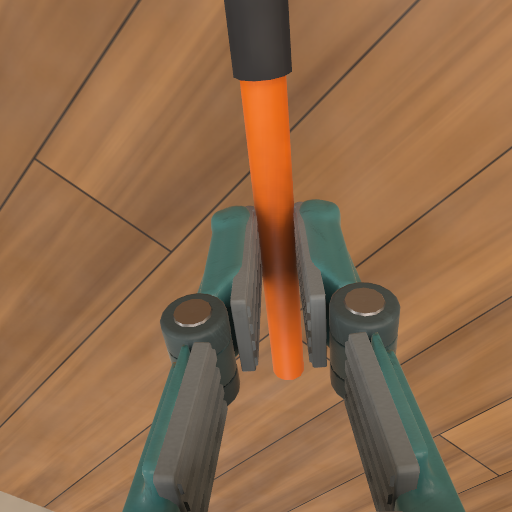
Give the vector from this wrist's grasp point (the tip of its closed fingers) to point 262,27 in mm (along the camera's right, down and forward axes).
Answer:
(-5, -54, -30)

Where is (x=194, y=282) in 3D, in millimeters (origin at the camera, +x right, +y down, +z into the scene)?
(-39, 17, 298)

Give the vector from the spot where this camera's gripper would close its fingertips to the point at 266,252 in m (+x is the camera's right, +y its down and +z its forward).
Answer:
(-0.003, -0.004, 0.009)

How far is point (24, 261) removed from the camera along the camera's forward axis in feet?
0.956

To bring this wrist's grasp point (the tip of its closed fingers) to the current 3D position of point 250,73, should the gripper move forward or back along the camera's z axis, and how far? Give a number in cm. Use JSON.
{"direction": "back", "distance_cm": 2.4}

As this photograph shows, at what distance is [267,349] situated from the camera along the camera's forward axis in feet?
1.091

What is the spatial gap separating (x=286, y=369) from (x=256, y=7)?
0.120m

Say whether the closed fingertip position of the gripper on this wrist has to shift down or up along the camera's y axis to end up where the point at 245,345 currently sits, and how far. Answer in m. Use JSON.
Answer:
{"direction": "down", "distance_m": 0.019}

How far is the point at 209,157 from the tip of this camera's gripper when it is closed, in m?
0.129

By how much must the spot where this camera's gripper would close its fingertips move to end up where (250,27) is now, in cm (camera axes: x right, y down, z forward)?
(-0.8, -5.4, -3.0)

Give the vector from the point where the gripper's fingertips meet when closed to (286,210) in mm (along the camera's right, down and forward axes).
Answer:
(2, -16, 0)

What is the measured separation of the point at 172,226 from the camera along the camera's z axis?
27.4cm

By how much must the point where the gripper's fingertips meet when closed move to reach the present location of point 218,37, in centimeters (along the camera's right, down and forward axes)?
(-2.3, -10.2, 7.8)

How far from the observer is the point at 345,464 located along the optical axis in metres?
0.415

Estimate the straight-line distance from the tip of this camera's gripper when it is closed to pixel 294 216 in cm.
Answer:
1.5

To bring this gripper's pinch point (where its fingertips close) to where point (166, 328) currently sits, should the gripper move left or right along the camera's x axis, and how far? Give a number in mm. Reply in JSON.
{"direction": "left", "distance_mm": 25}

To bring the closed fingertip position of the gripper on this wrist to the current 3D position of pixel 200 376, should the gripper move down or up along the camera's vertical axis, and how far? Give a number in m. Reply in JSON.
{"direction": "down", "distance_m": 0.021}

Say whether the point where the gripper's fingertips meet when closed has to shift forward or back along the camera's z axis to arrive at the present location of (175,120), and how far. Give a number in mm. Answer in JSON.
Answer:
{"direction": "forward", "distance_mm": 101}
